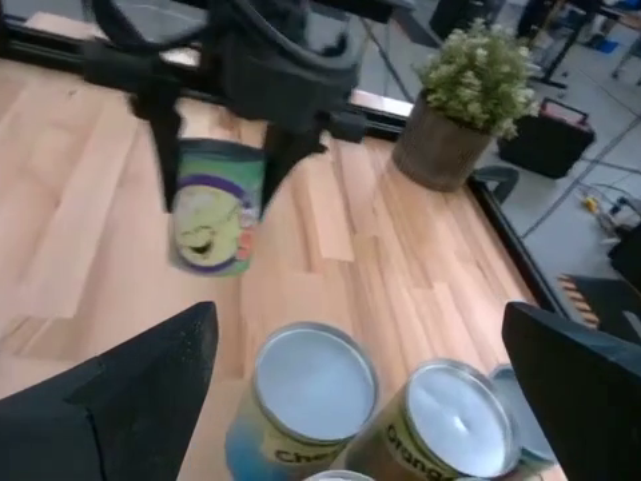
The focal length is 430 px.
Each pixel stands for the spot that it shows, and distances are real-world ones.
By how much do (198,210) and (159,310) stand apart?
0.463 feet

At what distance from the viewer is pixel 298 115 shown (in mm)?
247

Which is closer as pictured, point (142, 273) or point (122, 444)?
point (122, 444)

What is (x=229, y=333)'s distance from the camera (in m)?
0.39

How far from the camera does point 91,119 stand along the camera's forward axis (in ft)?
1.82

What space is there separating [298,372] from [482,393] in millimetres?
114

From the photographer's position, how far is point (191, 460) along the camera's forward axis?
0.27 metres

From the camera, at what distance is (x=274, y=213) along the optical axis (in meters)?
0.53

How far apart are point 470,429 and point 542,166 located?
3124 mm

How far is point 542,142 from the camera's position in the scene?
2822 millimetres

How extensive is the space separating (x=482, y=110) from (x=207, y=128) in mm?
383

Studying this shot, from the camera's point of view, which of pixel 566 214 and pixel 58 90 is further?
pixel 566 214

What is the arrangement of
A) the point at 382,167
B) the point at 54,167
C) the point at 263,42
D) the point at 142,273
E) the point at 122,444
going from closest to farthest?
1. the point at 122,444
2. the point at 263,42
3. the point at 142,273
4. the point at 54,167
5. the point at 382,167

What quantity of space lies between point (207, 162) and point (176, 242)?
6.1cm

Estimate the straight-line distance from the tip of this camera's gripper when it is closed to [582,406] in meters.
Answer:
0.05

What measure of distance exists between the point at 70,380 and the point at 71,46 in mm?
729

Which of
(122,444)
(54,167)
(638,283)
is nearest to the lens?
(122,444)

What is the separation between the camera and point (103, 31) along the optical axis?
0.23 metres

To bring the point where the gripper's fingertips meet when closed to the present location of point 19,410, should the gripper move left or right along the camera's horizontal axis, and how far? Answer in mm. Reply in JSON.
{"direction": "left", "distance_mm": 52}

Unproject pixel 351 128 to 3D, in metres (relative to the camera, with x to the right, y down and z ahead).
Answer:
(0.022, -0.078, 0.305)

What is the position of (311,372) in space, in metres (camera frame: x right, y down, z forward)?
(-0.004, 0.069, 0.225)

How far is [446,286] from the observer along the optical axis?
0.53 m

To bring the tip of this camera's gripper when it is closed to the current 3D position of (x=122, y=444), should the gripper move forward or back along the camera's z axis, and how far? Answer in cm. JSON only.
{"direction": "back", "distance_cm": 4.3}

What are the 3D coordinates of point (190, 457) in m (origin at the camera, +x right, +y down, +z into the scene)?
(-0.082, 0.137, 0.272)

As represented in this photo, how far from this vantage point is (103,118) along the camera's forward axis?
56.6cm

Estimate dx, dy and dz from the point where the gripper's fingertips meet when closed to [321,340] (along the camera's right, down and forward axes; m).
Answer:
(-0.012, 0.036, 0.133)

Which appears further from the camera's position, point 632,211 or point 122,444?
point 632,211
